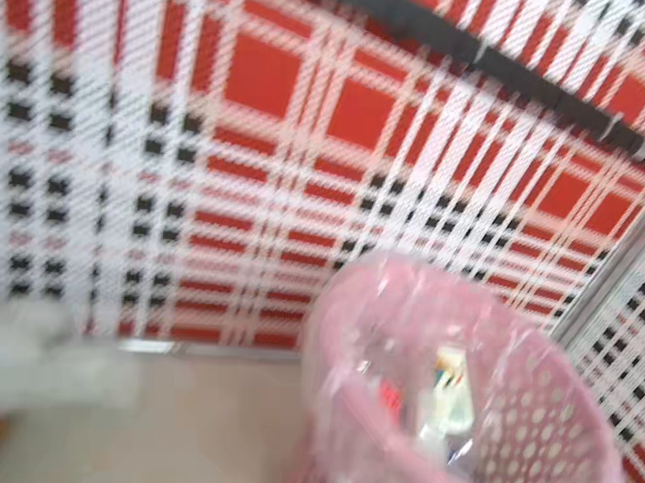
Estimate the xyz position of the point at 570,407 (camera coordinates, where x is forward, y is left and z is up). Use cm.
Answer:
(36.4, -22.9, -14.3)

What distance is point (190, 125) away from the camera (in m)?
0.502

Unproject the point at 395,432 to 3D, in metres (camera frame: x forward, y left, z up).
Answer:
(0.248, -0.044, -0.107)

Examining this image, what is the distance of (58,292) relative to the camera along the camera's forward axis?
57.3 centimetres

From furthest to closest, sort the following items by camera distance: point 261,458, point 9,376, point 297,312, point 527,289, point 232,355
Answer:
point 527,289 → point 297,312 → point 232,355 → point 261,458 → point 9,376

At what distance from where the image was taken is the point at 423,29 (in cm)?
44.6

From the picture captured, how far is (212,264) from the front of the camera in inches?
23.60

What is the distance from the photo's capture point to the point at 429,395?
0.334 metres

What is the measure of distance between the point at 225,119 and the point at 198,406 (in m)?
0.306

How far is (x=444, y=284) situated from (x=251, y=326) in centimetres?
33.5

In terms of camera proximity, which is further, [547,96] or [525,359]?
[547,96]

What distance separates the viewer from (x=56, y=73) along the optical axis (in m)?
0.455

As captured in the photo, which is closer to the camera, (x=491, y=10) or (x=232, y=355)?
(x=491, y=10)

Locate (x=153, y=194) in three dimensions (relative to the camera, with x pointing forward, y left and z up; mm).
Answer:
(534, 181, 45)

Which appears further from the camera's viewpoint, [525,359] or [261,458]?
[261,458]

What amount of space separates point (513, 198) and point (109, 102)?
0.520 m

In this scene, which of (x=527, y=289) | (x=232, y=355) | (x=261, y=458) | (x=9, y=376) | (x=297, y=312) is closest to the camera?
(x=9, y=376)

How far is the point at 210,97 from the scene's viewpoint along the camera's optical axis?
49.0cm

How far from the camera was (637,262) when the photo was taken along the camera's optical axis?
0.717 metres

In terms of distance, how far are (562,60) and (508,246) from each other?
270 millimetres

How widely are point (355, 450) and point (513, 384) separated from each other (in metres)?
0.231

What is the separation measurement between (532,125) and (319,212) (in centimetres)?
30.6

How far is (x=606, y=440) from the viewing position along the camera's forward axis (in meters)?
0.310
